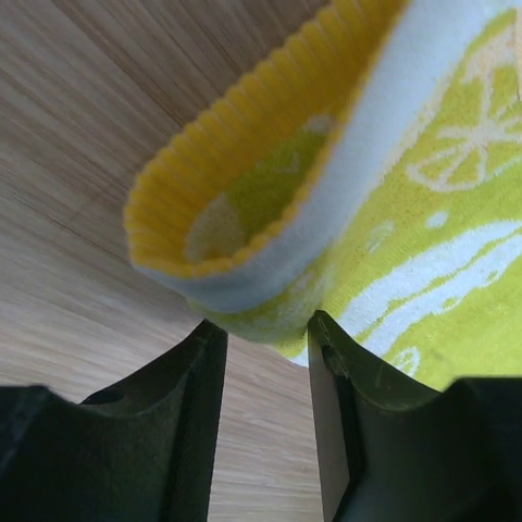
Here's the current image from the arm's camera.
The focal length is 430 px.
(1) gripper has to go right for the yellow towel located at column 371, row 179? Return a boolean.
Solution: True
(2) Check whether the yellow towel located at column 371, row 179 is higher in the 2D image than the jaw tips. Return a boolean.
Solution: True
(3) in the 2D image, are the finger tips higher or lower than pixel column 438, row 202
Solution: Lower
